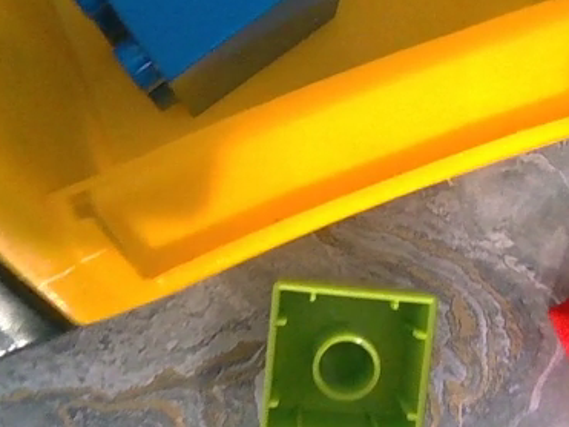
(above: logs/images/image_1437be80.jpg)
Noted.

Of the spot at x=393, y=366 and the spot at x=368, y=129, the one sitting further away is the spot at x=393, y=366.
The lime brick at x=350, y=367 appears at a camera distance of 123 millimetres.
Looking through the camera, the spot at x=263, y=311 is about 138 millimetres away.
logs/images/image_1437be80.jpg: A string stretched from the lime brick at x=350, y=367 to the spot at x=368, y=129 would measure 53 millimetres.
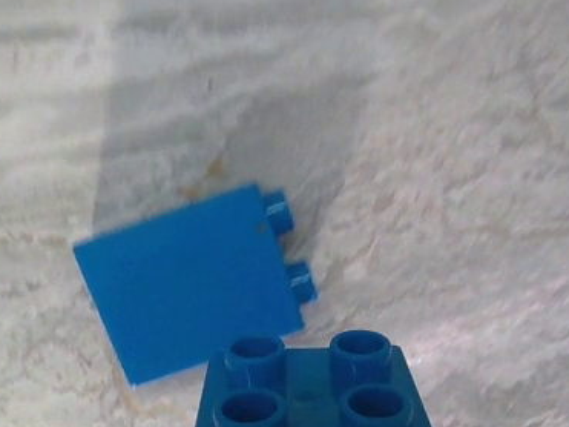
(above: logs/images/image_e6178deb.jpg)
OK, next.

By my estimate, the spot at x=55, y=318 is 134 millimetres from the camera.
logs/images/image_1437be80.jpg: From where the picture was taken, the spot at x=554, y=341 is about 136 millimetres away.
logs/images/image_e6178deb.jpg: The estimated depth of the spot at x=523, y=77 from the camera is 135 millimetres.
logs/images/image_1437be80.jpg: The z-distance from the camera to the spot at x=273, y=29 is 114 millimetres.
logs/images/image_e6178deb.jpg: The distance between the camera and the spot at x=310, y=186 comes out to 135 millimetres.
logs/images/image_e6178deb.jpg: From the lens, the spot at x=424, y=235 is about 138 millimetres away.
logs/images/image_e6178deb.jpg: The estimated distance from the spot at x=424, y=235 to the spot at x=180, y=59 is 66 millimetres.
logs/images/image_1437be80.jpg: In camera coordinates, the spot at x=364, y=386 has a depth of 116 millimetres.
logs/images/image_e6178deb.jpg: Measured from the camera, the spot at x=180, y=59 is 130 millimetres away.
